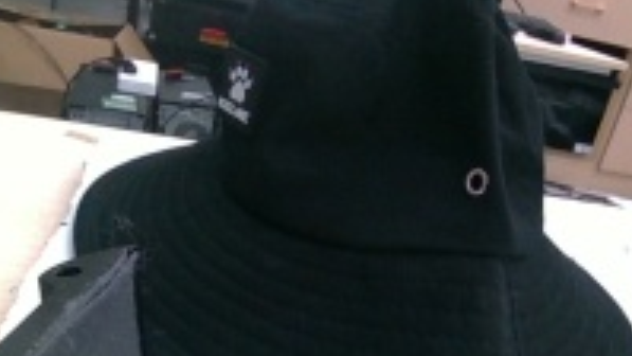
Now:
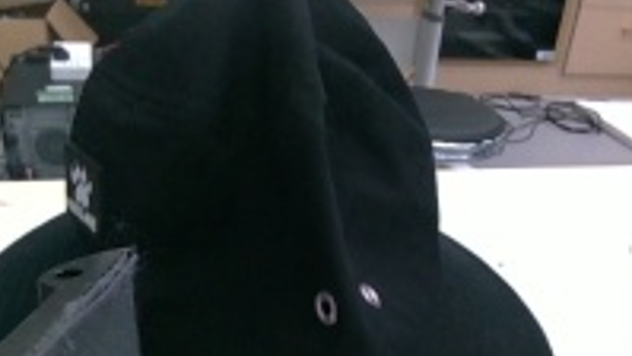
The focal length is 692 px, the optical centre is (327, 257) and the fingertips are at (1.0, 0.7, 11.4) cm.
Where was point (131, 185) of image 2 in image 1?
[296, 77]
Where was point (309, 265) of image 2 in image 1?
[462, 147]
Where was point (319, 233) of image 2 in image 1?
[477, 119]
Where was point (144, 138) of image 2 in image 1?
[319, 33]
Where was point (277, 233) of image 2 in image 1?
[435, 119]
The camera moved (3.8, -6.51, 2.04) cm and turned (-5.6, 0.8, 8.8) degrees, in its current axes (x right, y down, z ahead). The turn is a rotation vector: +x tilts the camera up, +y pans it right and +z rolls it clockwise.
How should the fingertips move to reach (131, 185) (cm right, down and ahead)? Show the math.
In image 1: (296, 77)
Lens distortion: small
With the camera's turn undone = (296, 77) rotated by (5.6, -0.8, -8.8) degrees = (252, 11)
Parallax in y = 11 − 185 = -174 px
Pixels from centre = 11 − 257 = -246 px
Depth = (focal length × move down − pixels from centre × move ahead) / parallax = (692 × (-6.51) − (-246) × 2.04) / (-174) = (-4504.92 − (-501.84)) / (-174) = -4003.08 / (-174) = 23.0 cm
Right of the camera = (x − centre x) × depth / focal length = (131 − 327) × 23.0 / 692 = -6.5 cm
Down from the camera = (y − centre y) × depth / focal length = (185 − 257) × 23.0 / 692 = -2.4 cm
From the fingertips = (right, down, depth) − fingertips = (-6.5, -2.4, 23.0) − (1.0, 0.7, 11.4) = (-7.5, -3.1, 11.6) cm
Between the fingers? no
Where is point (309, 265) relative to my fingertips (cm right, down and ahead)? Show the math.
In image 1: (462, 147)
Lens distortion: small
With the camera's turn undone = (462, 147) rotated by (5.6, -0.8, -8.8) degrees = (431, 58)
Parallax in y = 58 − 265 = -207 px
Pixels from centre = 58 − 257 = -199 px
Depth = (focal length × move down − pixels from centre × move ahead) / parallax = (692 × (-6.51) − (-199) × 2.04) / (-207) = (-4504.92 − (-405.96)) / (-207) = -4098.96 / (-207) = 19.8 cm
Right of the camera = (x − centre x) × depth / focal length = (309 − 327) × 19.8 / 692 = -0.5 cm
Down from the camera = (y − centre y) × depth / focal length = (265 − 257) × 19.8 / 692 = 0.2 cm
From the fingertips = (right, down, depth) − fingertips = (-0.5, 0.2, 19.8) − (1.0, 0.7, 11.4) = (-1.5, -0.5, 8.4) cm
Between the fingers? no
